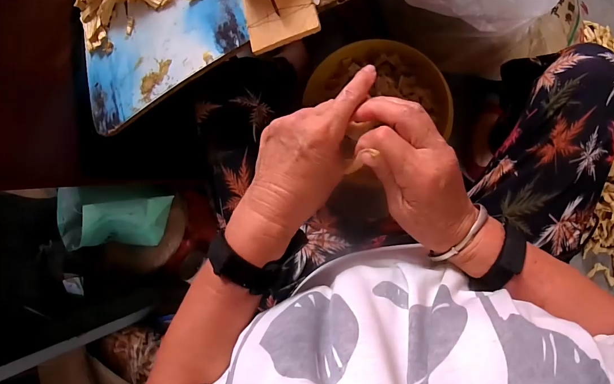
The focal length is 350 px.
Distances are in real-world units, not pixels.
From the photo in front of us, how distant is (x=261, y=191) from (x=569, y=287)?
0.926 feet

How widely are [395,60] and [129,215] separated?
1.980ft

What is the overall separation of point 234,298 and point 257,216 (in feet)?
0.23

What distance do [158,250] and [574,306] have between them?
837mm

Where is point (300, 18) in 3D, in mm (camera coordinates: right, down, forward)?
(-10, -175, 322)

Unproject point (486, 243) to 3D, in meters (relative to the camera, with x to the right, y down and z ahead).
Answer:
(0.151, 0.041, 0.265)

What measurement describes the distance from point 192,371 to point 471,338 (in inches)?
9.08

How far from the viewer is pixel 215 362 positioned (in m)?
0.27

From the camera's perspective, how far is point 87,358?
588 mm

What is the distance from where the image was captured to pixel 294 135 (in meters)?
0.27

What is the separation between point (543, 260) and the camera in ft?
0.83

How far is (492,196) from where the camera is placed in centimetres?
38.3

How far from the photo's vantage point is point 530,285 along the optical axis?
24.7cm

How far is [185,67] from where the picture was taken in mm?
372

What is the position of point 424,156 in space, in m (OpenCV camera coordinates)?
(0.086, -0.027, 0.249)

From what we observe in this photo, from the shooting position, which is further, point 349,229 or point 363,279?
point 349,229

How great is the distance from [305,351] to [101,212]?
56.7 cm

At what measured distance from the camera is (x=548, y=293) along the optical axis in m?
0.24

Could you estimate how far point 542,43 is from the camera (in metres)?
0.51
